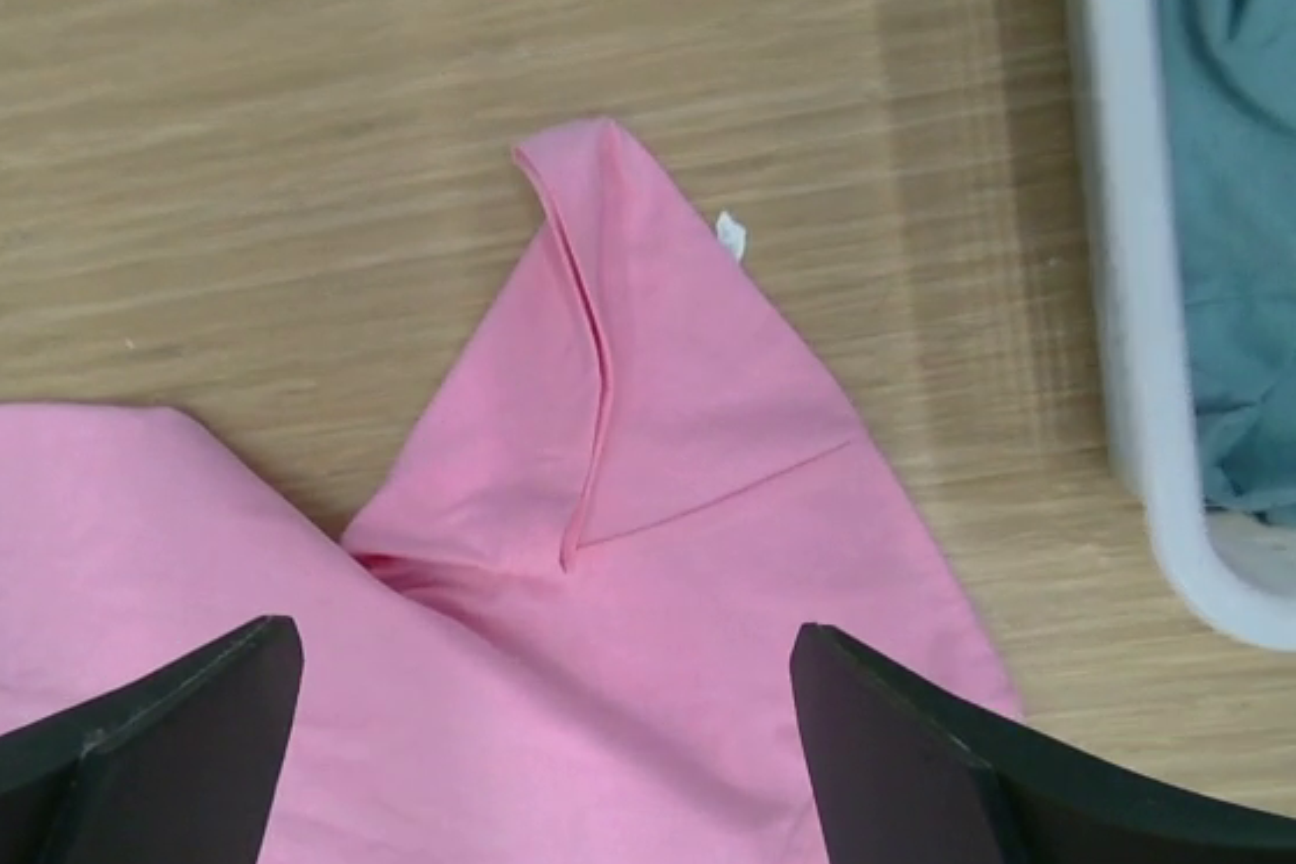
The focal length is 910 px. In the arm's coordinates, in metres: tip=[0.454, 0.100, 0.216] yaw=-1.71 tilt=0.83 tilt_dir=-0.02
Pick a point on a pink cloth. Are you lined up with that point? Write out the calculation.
Pink cloth: at (544, 862)
Spot straight below the gripper: (614, 554)
Offset right in the picture ≈ -0.026 m
Offset up in the picture ≈ -0.124 m
Picture right, in the arm's axes = (cos(yaw), sin(yaw)) = (cos(-1.71), sin(-1.71)) = (-0.139, -0.990)
Picture up, in the arm's axes = (-sin(yaw), cos(yaw)) = (0.990, -0.139)
Move = offset right × picture right + offset up × picture up = -0.026 × (-0.139, -0.990) + (-0.124) × (0.990, -0.139) = (-0.119, 0.043) m
Goal = tip + move = (0.454, 0.100) + (-0.119, 0.043) = (0.335, 0.143) m
Distance to move = √((-0.119)² + 0.043²) = 0.127 m
Lined up (within 0.02 m)? 0.127 ≥ 0.02, so no
